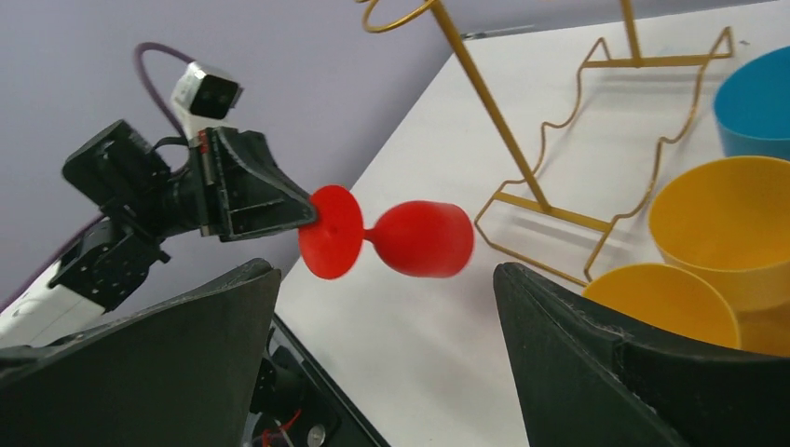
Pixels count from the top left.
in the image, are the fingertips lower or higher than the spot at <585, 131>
Lower

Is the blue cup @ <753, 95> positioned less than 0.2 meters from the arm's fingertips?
Nope

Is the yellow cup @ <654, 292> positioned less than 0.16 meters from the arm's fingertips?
Nope

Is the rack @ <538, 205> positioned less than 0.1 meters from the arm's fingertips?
Nope

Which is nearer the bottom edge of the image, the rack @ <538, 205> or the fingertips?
The fingertips

